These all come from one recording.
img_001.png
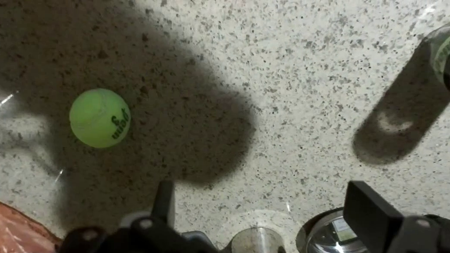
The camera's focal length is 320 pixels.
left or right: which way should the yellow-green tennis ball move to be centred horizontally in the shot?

right

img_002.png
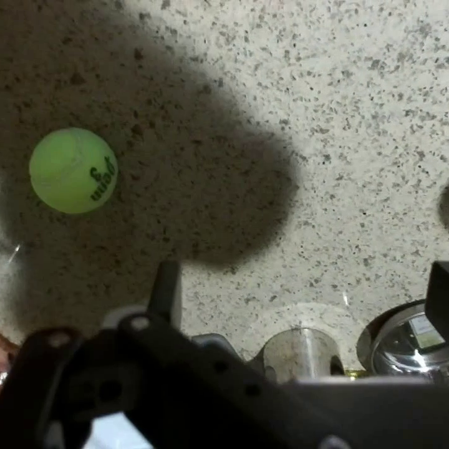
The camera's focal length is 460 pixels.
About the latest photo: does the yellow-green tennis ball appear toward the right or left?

left

